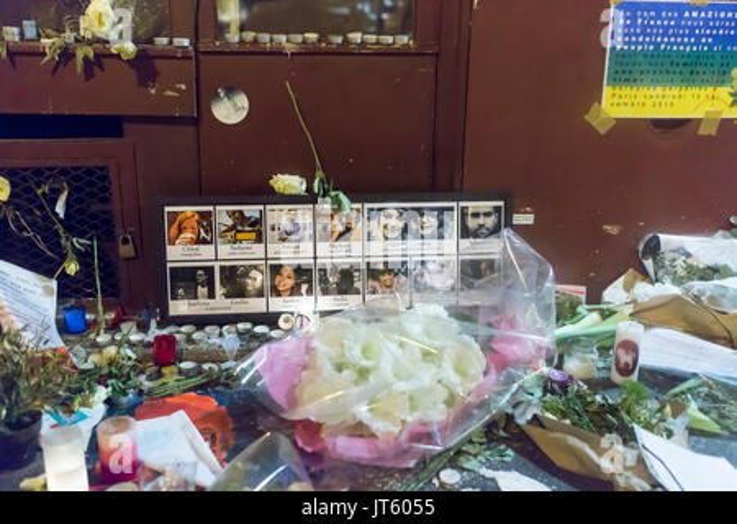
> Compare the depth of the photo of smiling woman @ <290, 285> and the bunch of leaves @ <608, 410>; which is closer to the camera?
bunch of leaves
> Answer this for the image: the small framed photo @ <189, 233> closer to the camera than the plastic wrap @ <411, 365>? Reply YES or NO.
NO
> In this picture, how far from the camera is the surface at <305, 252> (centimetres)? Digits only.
190.2
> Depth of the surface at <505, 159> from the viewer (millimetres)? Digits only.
1964
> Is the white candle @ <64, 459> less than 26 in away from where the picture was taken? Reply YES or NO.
NO
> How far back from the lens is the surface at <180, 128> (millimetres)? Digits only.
1894
